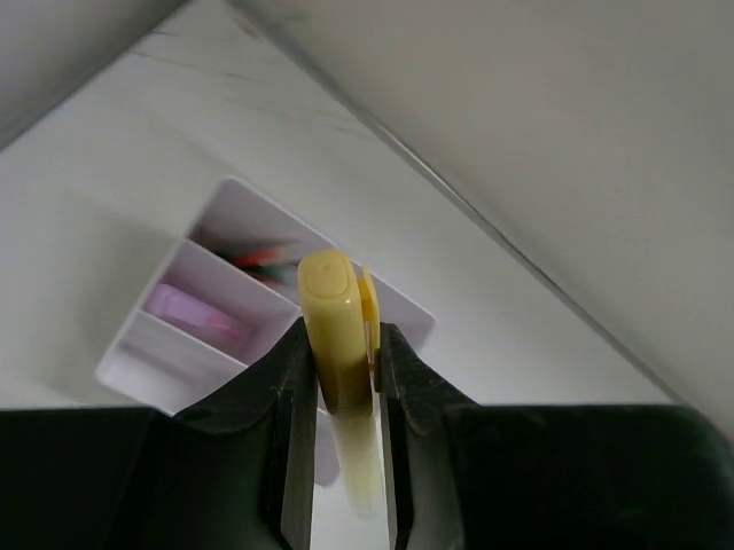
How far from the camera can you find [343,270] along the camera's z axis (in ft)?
0.36

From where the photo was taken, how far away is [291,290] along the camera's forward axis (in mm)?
323

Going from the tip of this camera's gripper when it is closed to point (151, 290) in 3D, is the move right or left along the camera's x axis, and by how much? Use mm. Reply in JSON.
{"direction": "left", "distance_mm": 138}

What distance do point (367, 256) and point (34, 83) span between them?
0.34 metres

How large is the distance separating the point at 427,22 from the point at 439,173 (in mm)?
197

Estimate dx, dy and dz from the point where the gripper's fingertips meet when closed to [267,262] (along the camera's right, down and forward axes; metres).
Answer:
(-0.072, -0.030, 0.192)

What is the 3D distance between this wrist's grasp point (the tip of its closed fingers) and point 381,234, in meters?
0.38

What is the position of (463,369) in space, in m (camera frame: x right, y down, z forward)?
(0.110, 0.104, 0.529)

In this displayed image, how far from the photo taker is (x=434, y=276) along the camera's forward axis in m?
0.54

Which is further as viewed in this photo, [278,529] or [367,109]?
[367,109]

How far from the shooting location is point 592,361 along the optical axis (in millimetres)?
654

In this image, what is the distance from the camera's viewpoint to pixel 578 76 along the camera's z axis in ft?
1.38

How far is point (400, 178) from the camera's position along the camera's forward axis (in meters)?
0.55

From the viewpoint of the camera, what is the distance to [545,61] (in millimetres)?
423

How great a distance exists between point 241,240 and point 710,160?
44.5cm

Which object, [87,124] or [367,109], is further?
[367,109]

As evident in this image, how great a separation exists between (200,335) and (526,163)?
40.9 centimetres

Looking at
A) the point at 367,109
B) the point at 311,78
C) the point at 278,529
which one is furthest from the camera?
the point at 367,109

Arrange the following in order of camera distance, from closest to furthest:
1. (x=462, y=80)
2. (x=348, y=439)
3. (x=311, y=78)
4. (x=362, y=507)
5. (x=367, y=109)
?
(x=348, y=439), (x=362, y=507), (x=462, y=80), (x=311, y=78), (x=367, y=109)

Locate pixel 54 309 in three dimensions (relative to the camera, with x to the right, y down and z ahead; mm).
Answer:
(-243, 22, 342)

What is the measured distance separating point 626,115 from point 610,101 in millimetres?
22

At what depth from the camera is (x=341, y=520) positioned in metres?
0.41

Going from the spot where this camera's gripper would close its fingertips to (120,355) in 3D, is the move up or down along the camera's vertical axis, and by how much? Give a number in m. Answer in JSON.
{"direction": "down", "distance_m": 0.043}

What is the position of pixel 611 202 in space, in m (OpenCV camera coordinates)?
(0.281, -0.092, 0.518)

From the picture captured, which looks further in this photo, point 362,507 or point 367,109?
point 367,109

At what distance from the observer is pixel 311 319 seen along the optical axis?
0.360 ft

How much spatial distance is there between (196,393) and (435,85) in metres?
0.40
